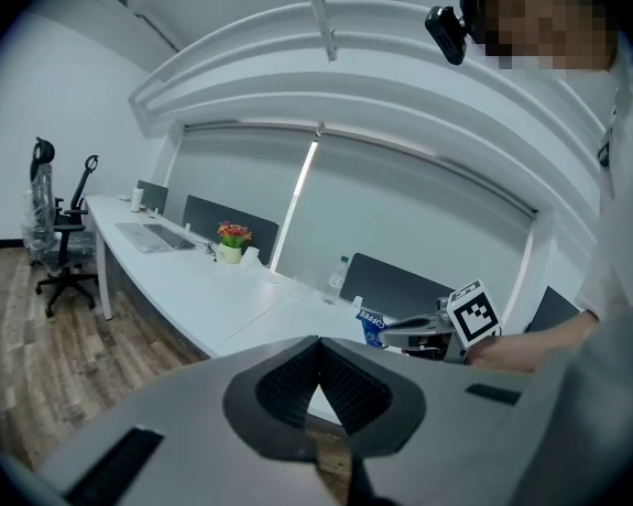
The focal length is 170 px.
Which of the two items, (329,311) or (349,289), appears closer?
(329,311)

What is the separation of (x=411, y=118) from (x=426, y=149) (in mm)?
253

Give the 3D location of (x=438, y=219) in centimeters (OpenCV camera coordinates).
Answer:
(76.7, -21.6, 89.9)

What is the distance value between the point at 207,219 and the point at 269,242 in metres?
0.492

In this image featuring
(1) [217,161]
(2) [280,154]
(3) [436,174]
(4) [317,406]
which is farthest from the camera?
(1) [217,161]

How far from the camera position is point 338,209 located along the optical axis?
1.066m

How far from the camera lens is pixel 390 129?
864mm

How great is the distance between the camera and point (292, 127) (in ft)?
3.648

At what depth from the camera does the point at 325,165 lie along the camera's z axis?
1.079m

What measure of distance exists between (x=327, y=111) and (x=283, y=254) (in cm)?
103.4

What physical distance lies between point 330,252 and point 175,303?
882mm

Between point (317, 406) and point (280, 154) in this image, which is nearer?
point (317, 406)

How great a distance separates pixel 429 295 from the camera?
67.9cm

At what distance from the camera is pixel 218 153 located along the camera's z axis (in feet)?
4.335

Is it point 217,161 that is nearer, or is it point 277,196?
point 277,196

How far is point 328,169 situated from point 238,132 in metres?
0.986

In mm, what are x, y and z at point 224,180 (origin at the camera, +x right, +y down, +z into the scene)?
(-814, -640, 1300)

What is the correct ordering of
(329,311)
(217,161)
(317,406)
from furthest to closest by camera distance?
(217,161)
(329,311)
(317,406)

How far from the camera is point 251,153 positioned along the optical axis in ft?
4.018

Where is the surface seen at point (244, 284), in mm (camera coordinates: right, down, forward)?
(-281, 122, 617)

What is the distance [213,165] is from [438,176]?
1863mm

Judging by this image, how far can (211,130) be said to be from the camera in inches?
53.41

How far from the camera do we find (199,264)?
2.046 ft
